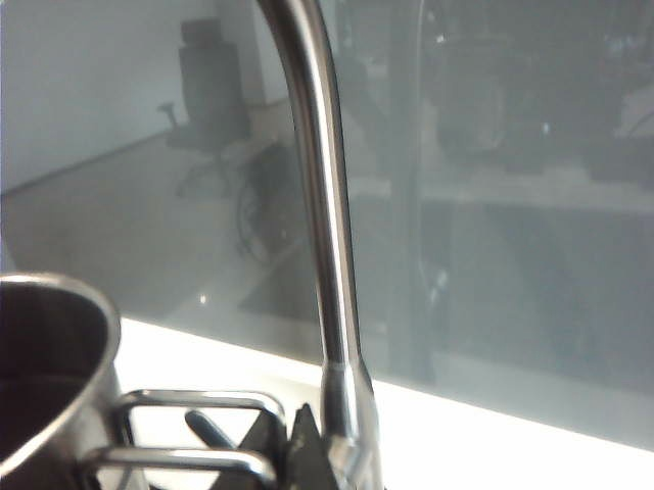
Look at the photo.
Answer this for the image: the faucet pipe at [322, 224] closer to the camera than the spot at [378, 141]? yes
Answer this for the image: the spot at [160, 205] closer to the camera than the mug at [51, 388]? no
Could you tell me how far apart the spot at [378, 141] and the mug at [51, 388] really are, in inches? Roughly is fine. 9 inches
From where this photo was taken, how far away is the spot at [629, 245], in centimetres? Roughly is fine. 26 centimetres
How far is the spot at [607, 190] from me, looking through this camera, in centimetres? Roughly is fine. 26 centimetres
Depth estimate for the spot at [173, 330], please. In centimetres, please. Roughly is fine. 48 centimetres
